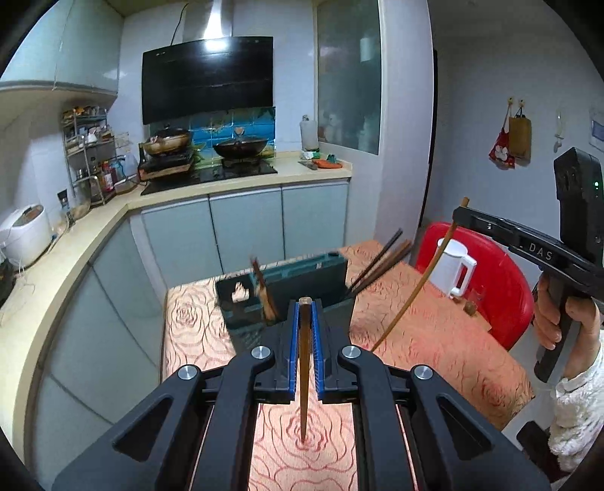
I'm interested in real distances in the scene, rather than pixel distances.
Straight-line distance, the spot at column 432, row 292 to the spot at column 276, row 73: 1580 mm.
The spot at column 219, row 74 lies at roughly 1046 mm from the camera.
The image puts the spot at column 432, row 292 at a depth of 532 mm.
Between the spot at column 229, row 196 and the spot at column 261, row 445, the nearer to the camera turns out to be the spot at column 261, row 445.
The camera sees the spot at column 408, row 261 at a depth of 1290 mm.
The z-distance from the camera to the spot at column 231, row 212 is 1111 mm.
